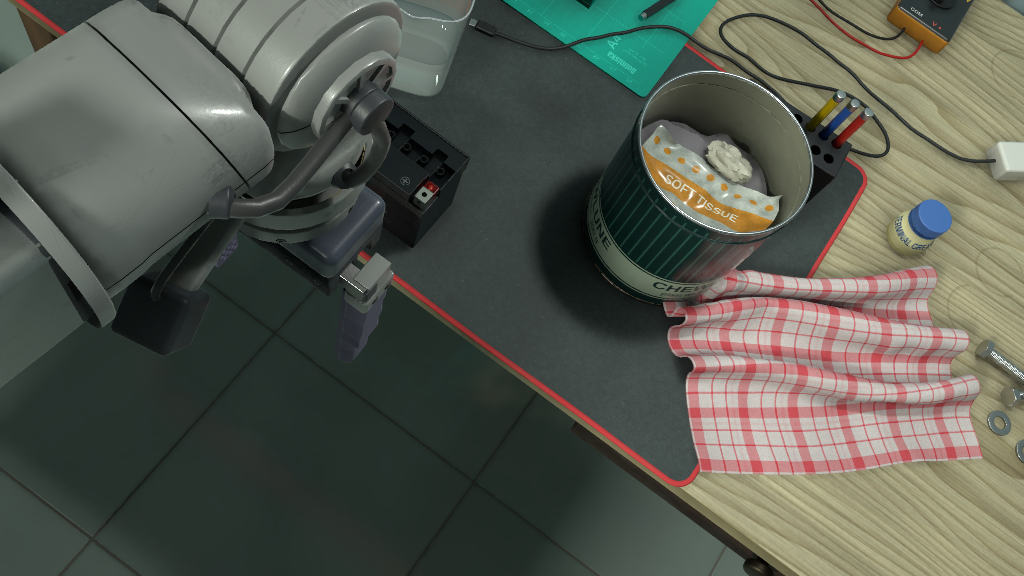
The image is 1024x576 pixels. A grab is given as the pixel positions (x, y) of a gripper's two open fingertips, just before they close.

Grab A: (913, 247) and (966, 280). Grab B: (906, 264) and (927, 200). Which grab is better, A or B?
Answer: B

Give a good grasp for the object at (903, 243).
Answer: [[893, 205], [934, 256]]

